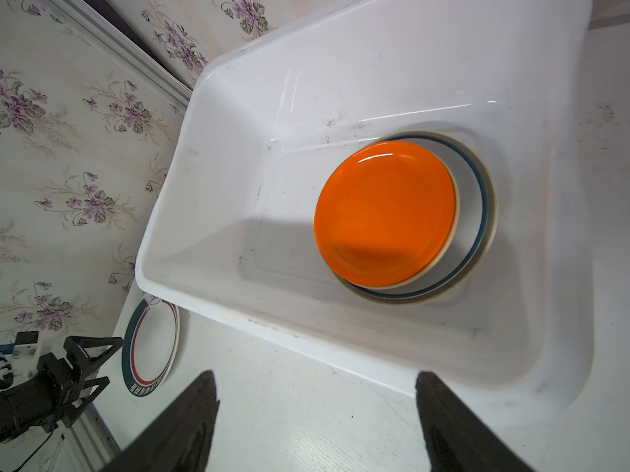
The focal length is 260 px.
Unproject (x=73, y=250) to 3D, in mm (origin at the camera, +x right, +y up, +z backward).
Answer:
(-536, -30, -577)

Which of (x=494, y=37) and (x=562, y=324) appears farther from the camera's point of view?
(x=494, y=37)

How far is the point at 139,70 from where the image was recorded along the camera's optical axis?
24.47 inches

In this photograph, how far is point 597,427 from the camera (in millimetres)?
209

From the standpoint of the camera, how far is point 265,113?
43.2 centimetres

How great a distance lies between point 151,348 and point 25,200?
0.36 m

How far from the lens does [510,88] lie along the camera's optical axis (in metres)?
0.30

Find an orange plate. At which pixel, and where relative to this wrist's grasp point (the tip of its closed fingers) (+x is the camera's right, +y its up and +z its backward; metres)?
(385, 216), offset (0.076, 0.070, -0.191)

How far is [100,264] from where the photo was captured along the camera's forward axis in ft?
2.04

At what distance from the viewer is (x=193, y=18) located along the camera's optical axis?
51.0 centimetres

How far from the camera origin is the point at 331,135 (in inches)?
16.54

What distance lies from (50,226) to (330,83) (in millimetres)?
627

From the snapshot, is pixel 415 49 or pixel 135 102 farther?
pixel 135 102

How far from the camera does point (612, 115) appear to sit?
25.5 cm

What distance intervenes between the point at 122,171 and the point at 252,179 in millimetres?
393

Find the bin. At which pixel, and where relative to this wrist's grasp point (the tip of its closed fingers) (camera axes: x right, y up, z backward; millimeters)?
[241, 229], offset (-126, 61, -361)

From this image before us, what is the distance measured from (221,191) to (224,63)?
0.553ft

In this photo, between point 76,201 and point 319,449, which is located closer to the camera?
point 319,449

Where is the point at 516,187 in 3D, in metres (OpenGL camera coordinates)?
(0.209, 0.047, -0.279)
